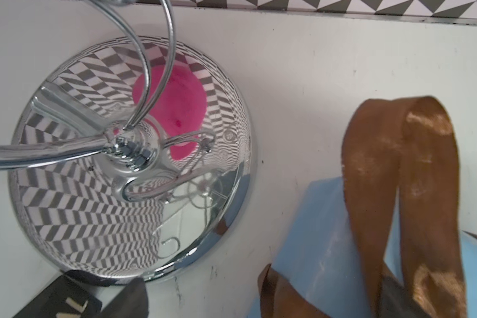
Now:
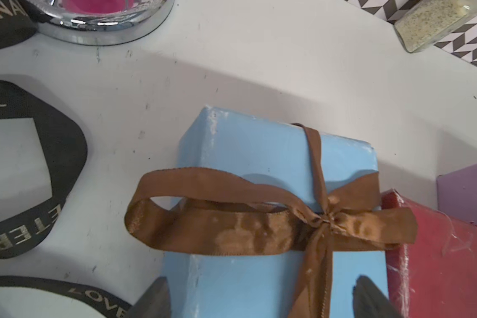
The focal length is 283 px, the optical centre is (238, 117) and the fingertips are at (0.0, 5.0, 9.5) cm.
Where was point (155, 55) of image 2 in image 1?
[246, 260]
